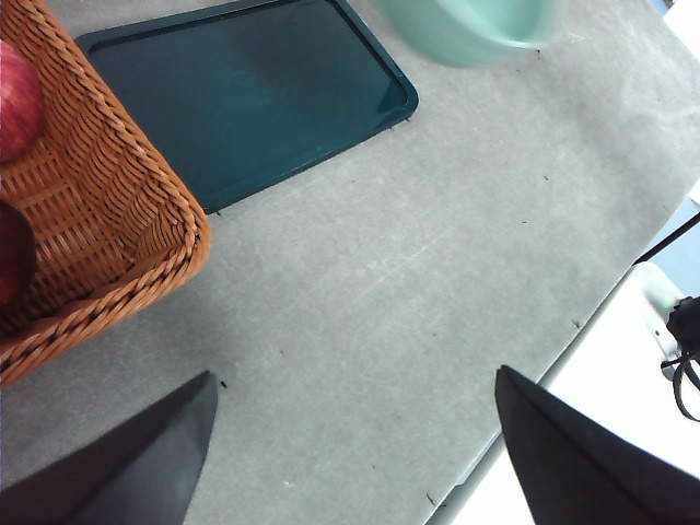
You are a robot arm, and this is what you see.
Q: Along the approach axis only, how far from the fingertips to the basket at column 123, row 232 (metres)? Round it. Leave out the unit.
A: 0.19
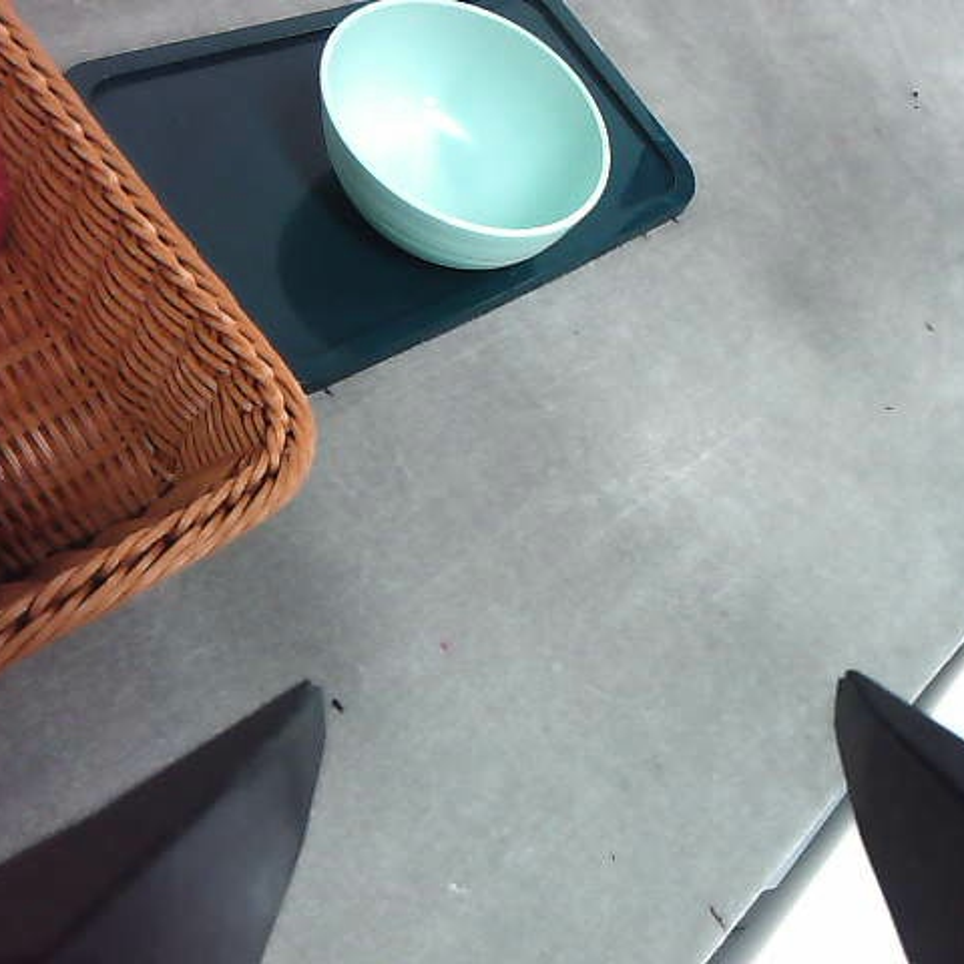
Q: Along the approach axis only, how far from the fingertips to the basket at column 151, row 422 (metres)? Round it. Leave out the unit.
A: 0.19
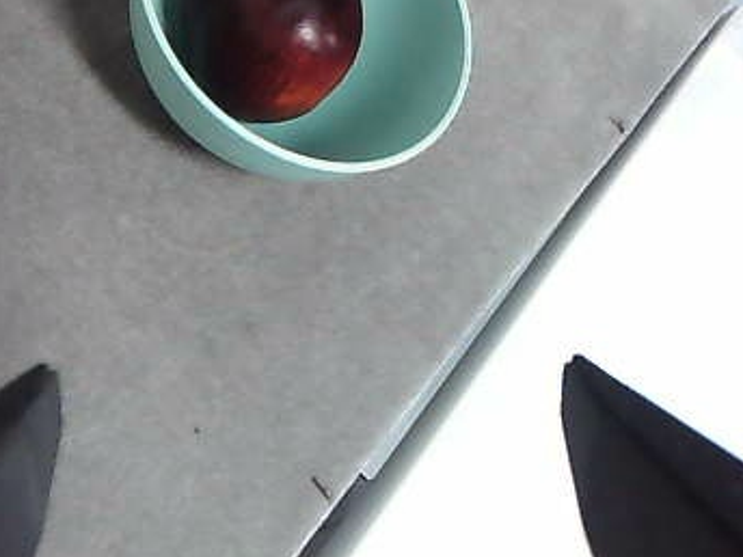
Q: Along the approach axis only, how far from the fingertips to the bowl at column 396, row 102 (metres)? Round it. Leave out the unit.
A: 0.23
